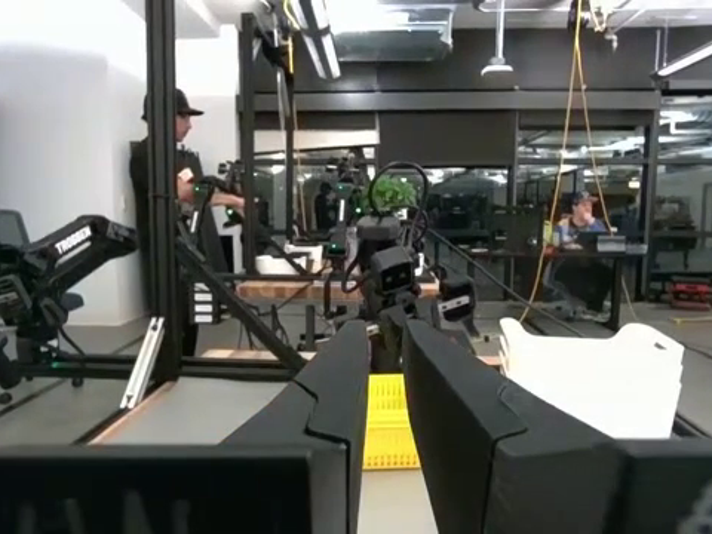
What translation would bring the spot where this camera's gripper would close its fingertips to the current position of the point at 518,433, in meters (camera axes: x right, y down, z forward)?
(0.011, 0.003, -0.048)

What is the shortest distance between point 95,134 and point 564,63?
3.993m

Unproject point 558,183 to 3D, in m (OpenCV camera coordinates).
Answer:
(1.753, -0.728, 4.198)

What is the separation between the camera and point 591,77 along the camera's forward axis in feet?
13.921

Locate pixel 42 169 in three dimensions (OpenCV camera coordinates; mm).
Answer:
(-2528, -783, 3832)

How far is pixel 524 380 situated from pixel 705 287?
483.3 cm

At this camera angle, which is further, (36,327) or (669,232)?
(669,232)

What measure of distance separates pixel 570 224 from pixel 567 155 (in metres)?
0.719

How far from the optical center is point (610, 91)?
424.4 centimetres

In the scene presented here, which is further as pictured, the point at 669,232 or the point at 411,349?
the point at 669,232

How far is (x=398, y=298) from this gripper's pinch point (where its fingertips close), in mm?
485

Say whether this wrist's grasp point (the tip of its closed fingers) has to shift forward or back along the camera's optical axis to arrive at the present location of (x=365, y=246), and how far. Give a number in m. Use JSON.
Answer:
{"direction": "forward", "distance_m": 0.538}

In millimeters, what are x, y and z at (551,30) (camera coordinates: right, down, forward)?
(1702, -2067, 4199)

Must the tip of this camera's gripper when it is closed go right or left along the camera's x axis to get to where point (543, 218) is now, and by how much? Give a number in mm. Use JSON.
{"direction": "right", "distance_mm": 1543}

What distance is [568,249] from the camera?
3936mm

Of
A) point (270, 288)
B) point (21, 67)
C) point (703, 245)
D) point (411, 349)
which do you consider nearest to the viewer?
point (411, 349)

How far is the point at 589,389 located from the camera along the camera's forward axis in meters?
0.529

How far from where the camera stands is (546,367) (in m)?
0.526

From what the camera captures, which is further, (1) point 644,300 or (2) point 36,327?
(1) point 644,300

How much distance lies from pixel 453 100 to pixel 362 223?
13.031 ft

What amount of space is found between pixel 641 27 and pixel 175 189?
15.766ft

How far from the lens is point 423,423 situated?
90 mm

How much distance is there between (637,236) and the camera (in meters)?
4.346

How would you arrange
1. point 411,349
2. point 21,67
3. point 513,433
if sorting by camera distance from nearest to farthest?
1. point 513,433
2. point 411,349
3. point 21,67

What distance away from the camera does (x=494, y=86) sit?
424.8 cm

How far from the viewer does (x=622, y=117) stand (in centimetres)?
427.1

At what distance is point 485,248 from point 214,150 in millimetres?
2454
